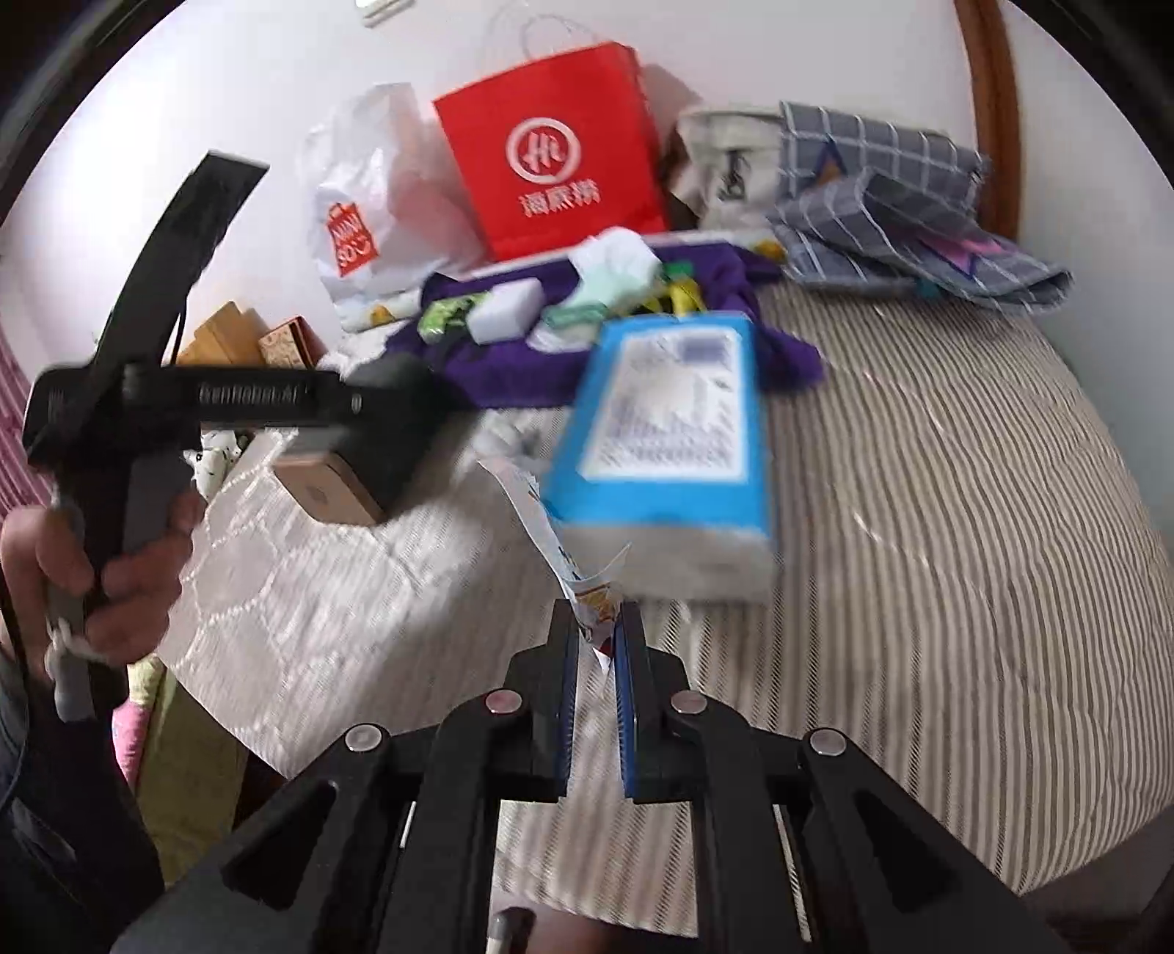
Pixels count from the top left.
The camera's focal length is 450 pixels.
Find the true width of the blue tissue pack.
8.7 cm

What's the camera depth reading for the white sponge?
37.3 cm

